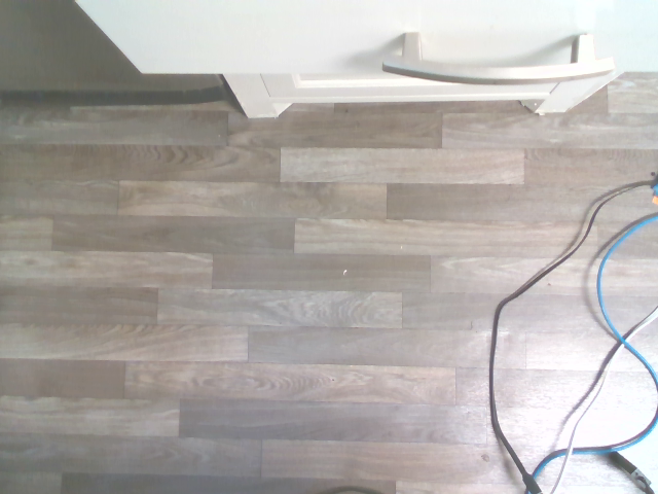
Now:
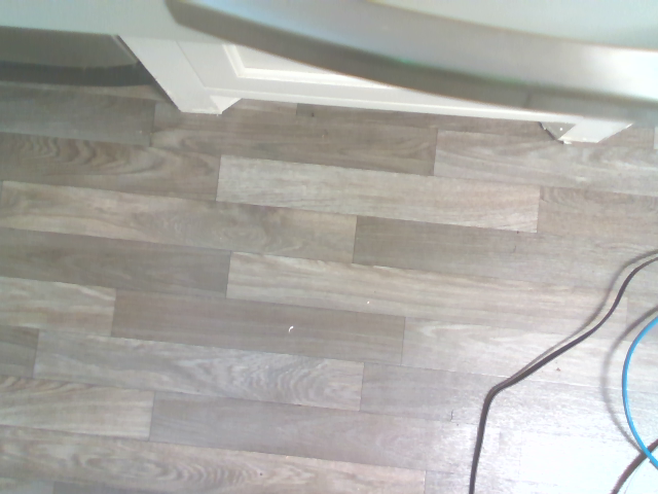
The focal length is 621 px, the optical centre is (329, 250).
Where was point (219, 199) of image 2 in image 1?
[282, 180]
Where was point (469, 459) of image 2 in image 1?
[487, 356]
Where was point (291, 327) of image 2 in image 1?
[345, 271]
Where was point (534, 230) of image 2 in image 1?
[522, 182]
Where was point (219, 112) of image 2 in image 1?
[276, 116]
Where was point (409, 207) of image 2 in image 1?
[426, 173]
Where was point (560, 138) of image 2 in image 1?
[536, 111]
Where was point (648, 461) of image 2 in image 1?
[623, 346]
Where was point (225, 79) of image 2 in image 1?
[286, 90]
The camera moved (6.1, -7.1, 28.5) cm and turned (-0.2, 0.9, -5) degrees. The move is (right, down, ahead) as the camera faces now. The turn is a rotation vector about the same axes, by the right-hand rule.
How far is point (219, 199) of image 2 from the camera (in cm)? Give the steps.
Same point in image 1: (282, 180)
Lens distortion: small
Without the rotation = (282, 180) rotated by (0.2, -0.9, 5) degrees = (279, 173)
Shift in x = 279 - 219 = 60 px
Pixels from centre = 279 - 329 = -50 px
Depth = (focal length * move right - pixels from centre * move ahead) / shift = (621 * 6.1 - (-50) * 28.5) / 60 = (3788.1 - (-1425)) / 60 = 5213.1 / 60 = 86.9 cm
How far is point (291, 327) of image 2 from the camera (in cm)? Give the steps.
Same point in image 1: (345, 271)
Lens distortion: small
Without the rotation = (345, 271) rotated by (0.2, -0.9, 5) degrees = (333, 270)
Shift in y = 270 - 327 = -57 px
Pixels from centre = 270 - 250 = 20 px
Depth = (focal length * move down - pixels from centre * move ahead) / shift = (621 * (-7.1) - 20 * 28.5) / (-57) = (-4409.1 - 570) / (-57) = -4979.1 / (-57) = 87.4 cm
